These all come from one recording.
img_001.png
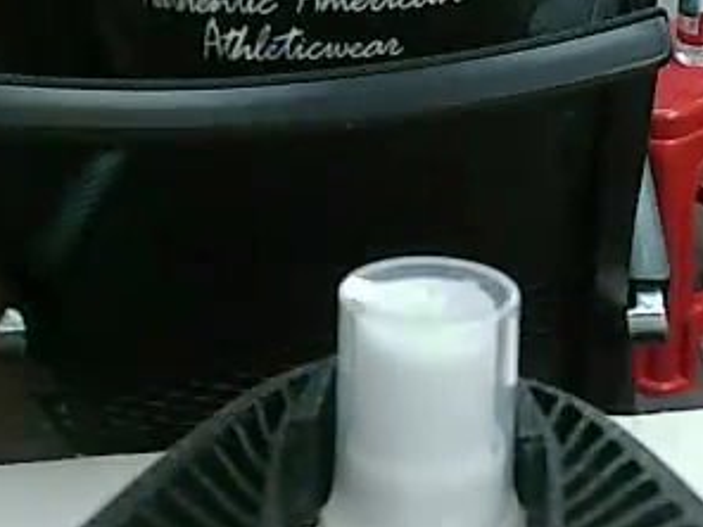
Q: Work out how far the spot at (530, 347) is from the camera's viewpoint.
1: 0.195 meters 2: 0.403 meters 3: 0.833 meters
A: 3
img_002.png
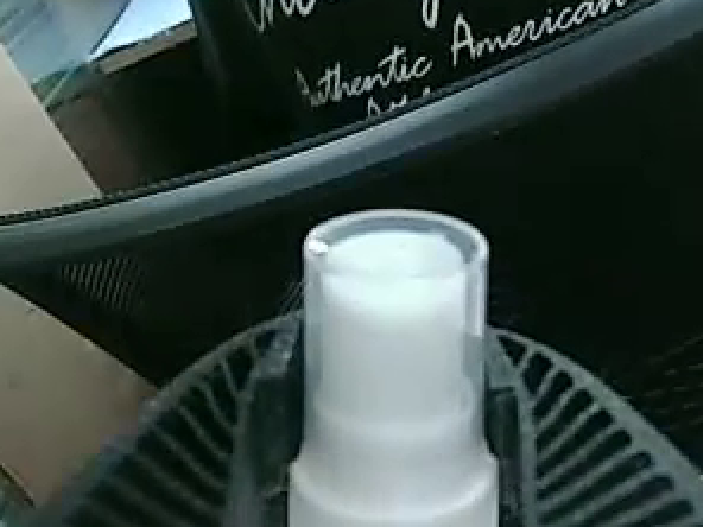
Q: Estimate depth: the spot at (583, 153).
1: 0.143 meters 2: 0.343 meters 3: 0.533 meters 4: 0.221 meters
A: 3
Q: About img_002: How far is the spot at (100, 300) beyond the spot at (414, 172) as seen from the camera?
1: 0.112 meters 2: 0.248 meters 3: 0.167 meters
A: 1
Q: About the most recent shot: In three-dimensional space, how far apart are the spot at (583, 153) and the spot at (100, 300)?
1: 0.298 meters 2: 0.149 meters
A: 1
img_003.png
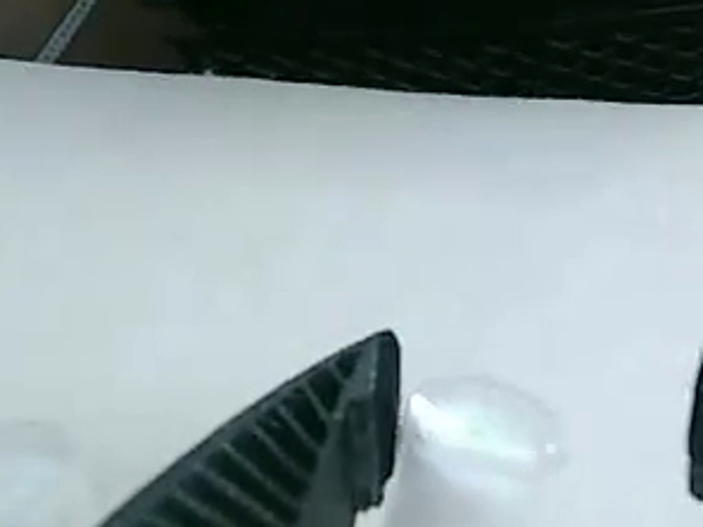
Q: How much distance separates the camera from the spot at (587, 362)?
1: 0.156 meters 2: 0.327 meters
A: 2
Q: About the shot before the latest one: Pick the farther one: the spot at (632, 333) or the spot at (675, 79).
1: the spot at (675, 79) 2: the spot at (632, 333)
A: 2
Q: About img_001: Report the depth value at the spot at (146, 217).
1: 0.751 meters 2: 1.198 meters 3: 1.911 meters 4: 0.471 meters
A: 1
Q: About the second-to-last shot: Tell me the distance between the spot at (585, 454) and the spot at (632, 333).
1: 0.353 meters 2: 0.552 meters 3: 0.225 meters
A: 2
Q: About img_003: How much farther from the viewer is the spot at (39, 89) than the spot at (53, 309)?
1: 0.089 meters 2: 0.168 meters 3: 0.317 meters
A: 1
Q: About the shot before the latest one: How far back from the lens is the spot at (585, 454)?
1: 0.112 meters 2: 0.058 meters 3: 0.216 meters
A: 1
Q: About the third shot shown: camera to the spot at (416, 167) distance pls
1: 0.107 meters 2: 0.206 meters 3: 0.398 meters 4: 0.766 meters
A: 3
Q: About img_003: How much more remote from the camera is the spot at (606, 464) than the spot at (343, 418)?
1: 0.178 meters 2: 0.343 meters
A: 1
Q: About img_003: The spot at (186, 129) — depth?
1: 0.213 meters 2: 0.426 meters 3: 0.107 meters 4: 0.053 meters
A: 2
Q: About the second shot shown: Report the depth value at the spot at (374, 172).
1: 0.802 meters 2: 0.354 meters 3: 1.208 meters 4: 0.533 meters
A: 4
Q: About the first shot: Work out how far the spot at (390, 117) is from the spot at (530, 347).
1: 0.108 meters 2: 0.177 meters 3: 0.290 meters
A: 3
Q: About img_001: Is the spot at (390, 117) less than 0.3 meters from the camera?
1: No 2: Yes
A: 1
